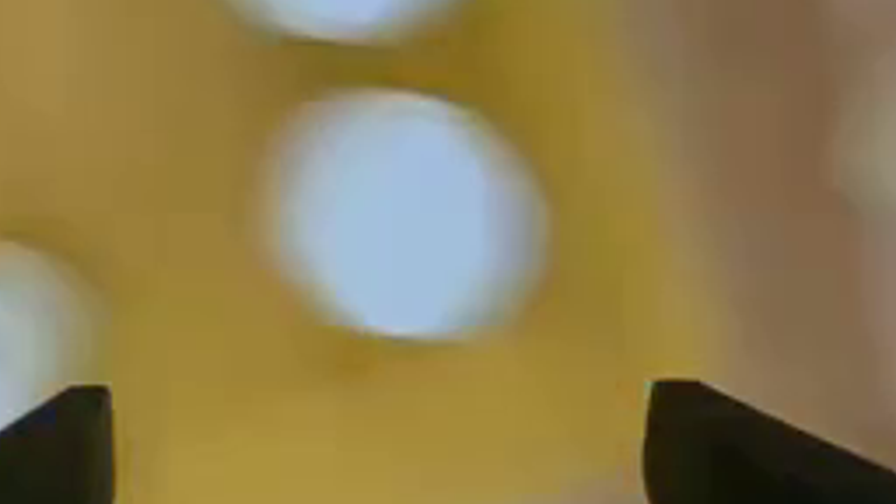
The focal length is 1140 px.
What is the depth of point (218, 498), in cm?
26.0
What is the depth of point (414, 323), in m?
0.179
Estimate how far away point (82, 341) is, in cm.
25.3
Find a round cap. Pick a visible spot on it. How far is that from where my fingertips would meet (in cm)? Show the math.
Where the fingertips would meet: at (394, 438), depth ≈ 11.0 cm
Round cap: at (407, 215), depth ≈ 17.6 cm
Ahead = object depth - fingertip depth = 17.6 - 11.0 = 6.6 cm
Right of the fingertips ≈ 0.8 cm
Down from the fingertips ≈ -2.3 cm
Total distance = √(ahead² + right² + down²) = √(6.6² + 0.8² + (-2.3)²) = 7.0 cm
